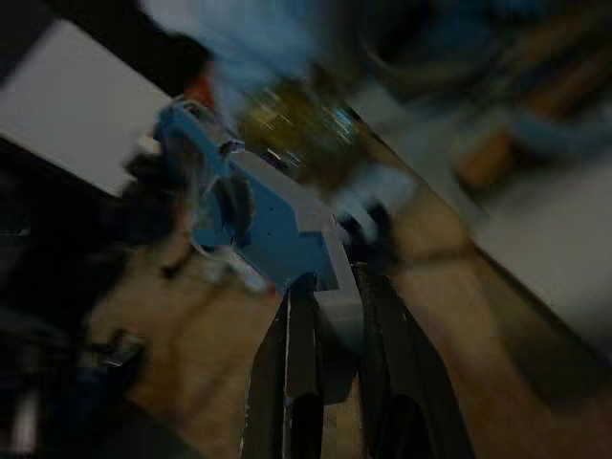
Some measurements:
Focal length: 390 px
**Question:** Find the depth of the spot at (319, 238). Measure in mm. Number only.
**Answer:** 109

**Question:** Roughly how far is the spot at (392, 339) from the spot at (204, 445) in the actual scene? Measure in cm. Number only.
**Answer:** 21.6

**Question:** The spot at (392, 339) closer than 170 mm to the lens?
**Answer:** Yep.

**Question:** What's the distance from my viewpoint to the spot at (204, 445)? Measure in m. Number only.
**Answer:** 0.241

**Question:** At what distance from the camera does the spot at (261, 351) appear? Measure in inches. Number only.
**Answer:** 3.1

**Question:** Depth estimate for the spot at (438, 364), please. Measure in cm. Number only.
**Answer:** 7.4

